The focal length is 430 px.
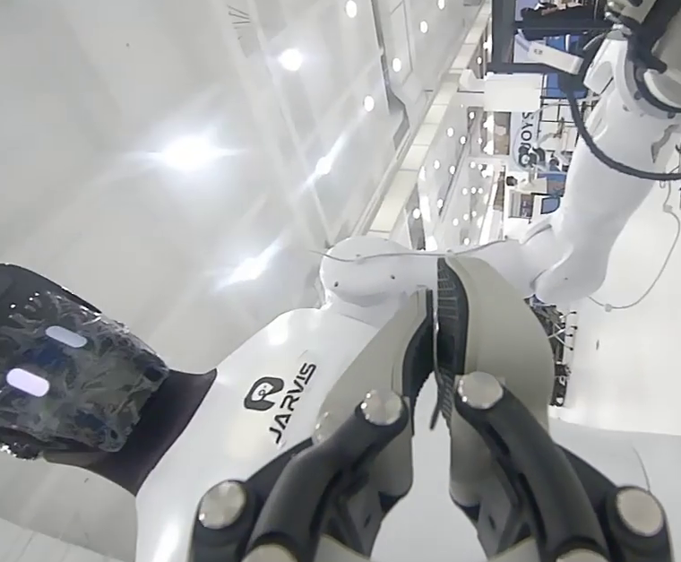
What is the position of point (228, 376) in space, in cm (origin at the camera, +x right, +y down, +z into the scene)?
(-9.7, 9.0, 41.5)

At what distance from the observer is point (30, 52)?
11.128 feet

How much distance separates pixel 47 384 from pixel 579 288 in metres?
0.578

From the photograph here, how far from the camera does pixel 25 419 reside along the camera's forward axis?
0.420 meters

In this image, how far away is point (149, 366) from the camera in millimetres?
475

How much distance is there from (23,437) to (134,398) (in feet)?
0.331

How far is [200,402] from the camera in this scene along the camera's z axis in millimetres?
433

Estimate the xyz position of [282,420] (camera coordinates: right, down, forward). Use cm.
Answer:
(-4.0, 11.1, 34.3)

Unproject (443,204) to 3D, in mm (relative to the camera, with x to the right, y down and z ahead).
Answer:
(1831, -1260, 7109)

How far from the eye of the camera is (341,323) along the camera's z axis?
434 millimetres

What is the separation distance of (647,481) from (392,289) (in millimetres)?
317

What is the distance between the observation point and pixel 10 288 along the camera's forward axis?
468 mm

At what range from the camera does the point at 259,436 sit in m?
0.342

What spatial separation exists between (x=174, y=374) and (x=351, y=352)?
213 millimetres

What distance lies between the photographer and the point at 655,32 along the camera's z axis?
20.2 cm

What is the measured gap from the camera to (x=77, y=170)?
3.849m

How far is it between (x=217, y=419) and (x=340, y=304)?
0.686 feet
